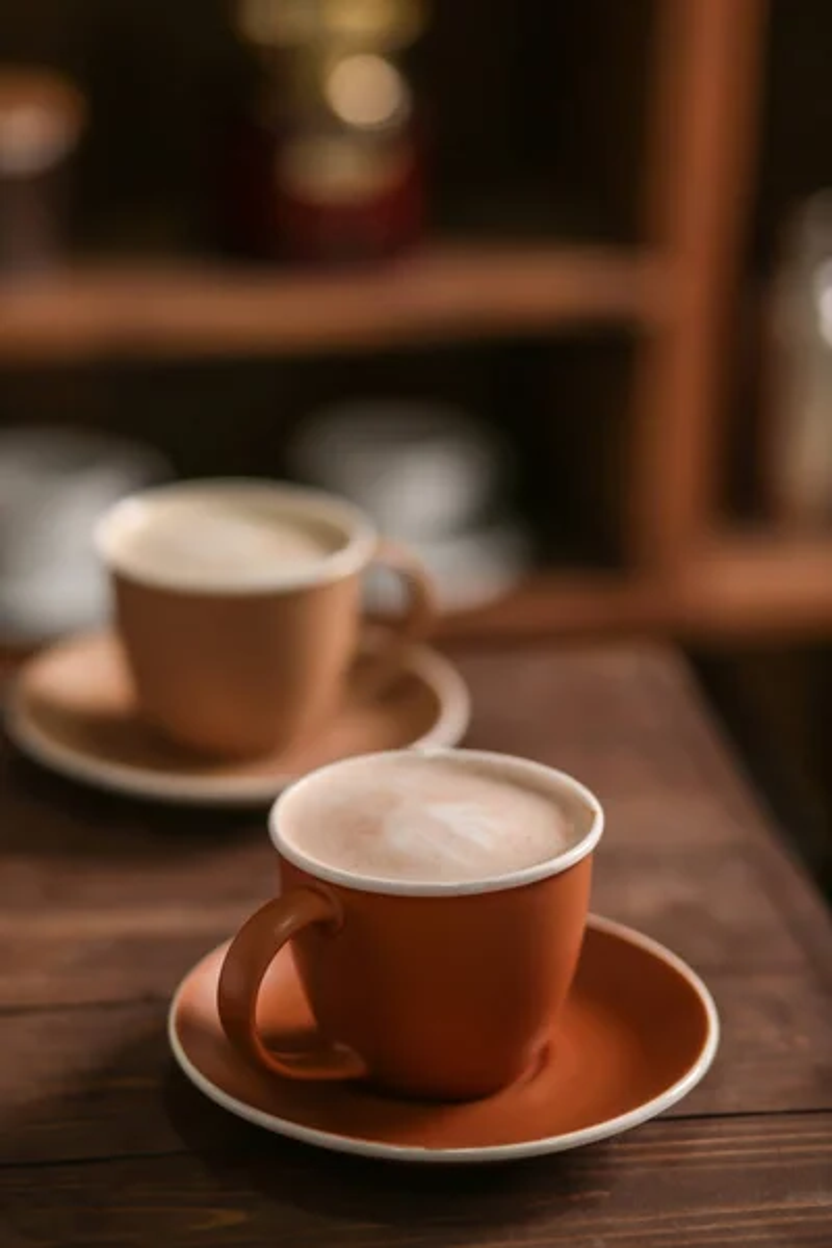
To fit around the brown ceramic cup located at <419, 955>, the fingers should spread 10.0 centimetres.
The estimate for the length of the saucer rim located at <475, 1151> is 13.1 centimetres.
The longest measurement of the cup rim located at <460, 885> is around 8.8 centimetres.
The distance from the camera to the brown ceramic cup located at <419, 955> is 77.3 centimetres.
